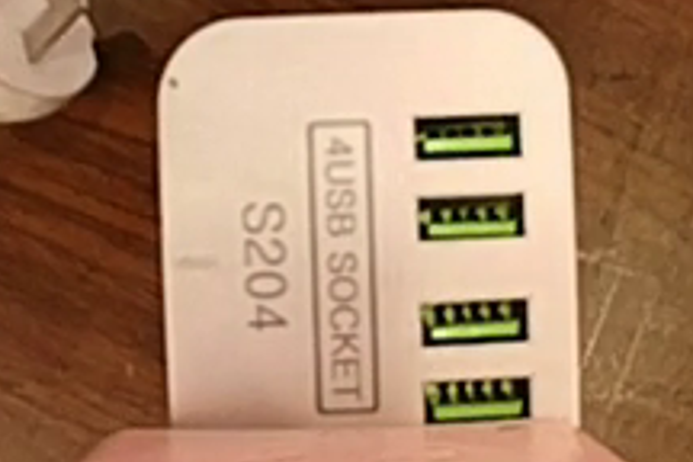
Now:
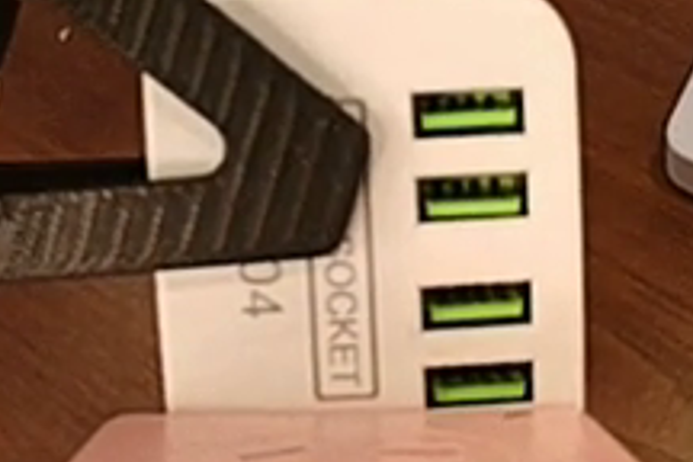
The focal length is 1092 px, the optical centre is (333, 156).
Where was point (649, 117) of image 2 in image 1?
out of view
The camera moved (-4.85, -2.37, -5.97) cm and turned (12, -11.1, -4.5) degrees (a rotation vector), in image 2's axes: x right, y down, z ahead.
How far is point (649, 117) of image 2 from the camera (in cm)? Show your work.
Match in image 1: out of view, so can't triangulate
Depth by eye ≈ 30.4 cm
